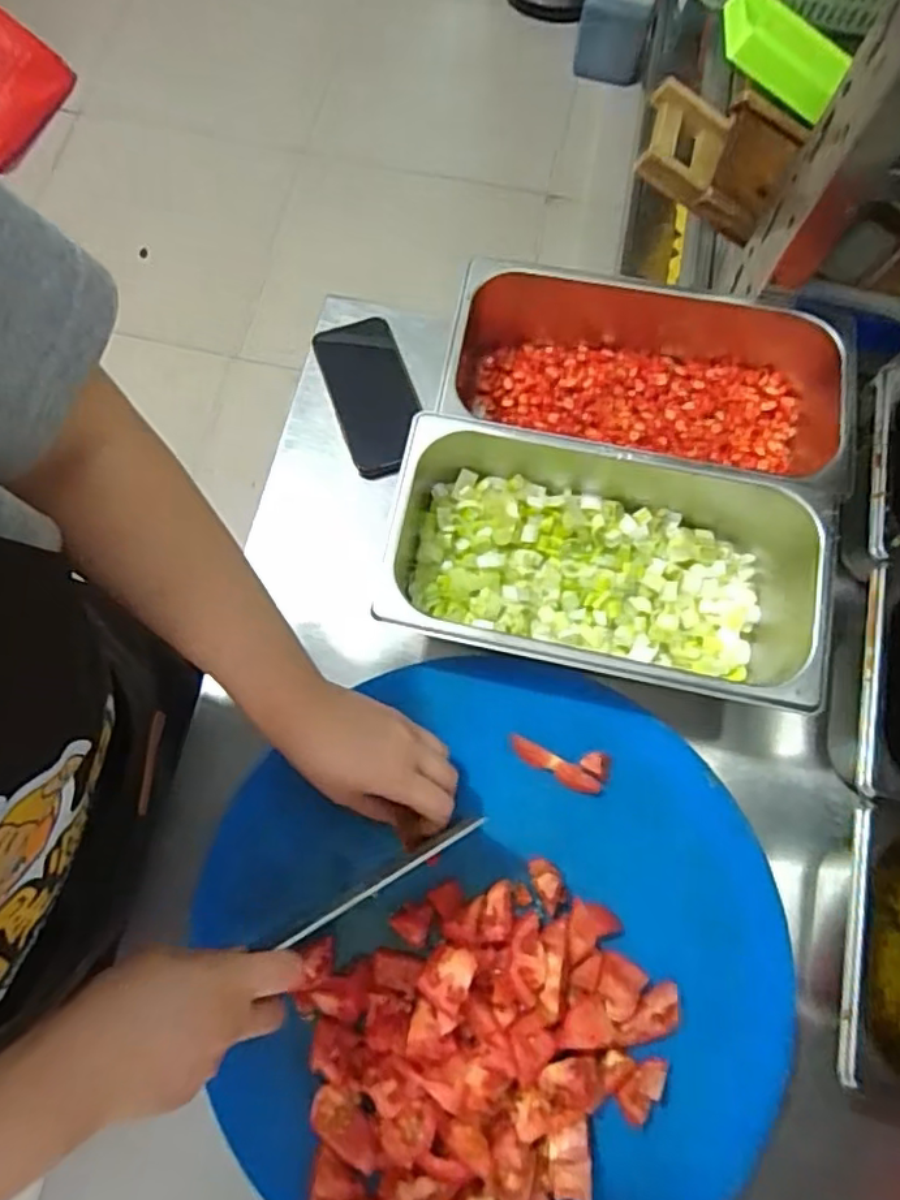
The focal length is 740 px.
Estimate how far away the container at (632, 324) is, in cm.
63.4
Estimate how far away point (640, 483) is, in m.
0.538
